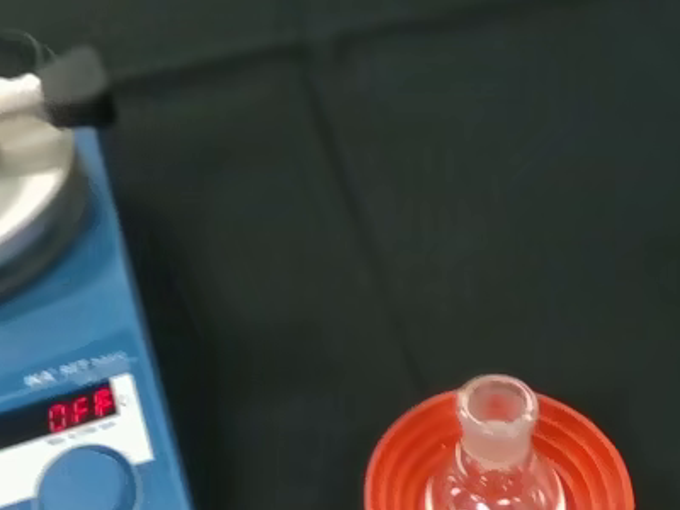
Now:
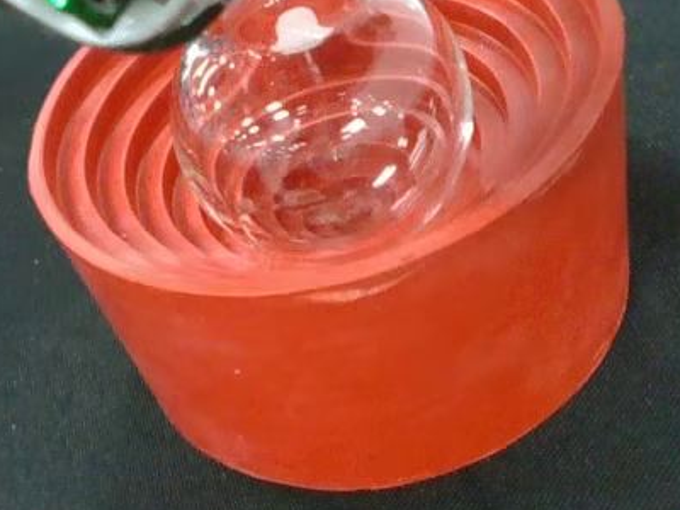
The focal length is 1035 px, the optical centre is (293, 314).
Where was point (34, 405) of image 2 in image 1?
out of view
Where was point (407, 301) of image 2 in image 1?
out of view
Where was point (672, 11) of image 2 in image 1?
[658, 423]
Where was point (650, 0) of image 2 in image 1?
[648, 412]
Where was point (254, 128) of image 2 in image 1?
out of view
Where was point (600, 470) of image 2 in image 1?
out of view
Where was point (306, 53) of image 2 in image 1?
[501, 497]
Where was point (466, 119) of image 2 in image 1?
out of view
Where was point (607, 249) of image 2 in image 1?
out of view
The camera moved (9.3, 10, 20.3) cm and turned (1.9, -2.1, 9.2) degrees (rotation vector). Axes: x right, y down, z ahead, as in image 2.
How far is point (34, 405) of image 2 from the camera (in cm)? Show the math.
Match in image 1: out of view, so can't triangulate
Estimated depth ≈ 20.1 cm
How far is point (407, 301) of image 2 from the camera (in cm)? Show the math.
Match in image 1: out of view, so can't triangulate
Estimated depth ≈ 13.6 cm
